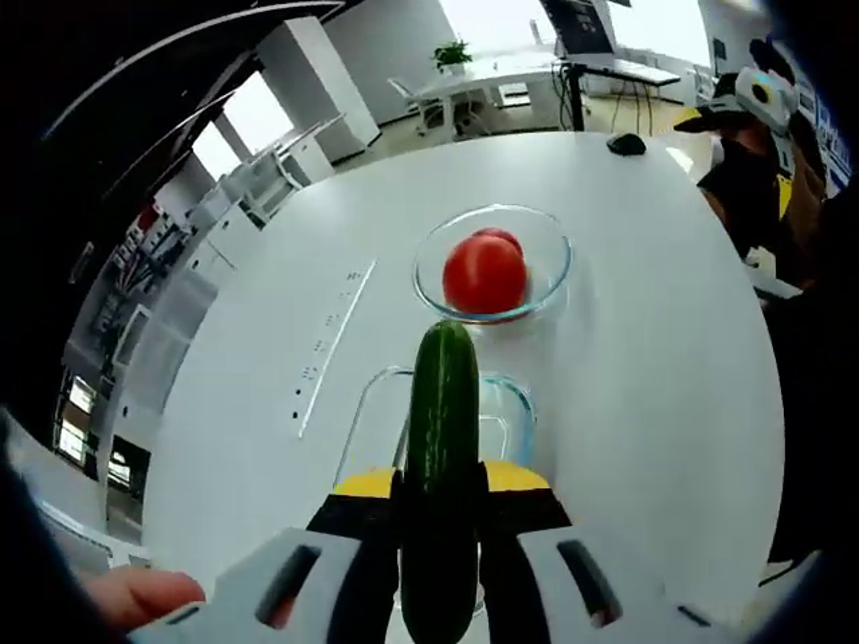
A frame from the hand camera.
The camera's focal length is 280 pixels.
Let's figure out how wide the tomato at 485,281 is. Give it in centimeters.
7.3 cm
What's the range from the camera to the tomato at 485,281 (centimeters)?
22.7 cm
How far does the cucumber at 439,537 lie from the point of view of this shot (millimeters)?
80 mm
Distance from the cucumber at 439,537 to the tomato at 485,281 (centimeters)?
18.8 cm
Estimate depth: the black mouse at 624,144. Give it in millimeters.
391 mm
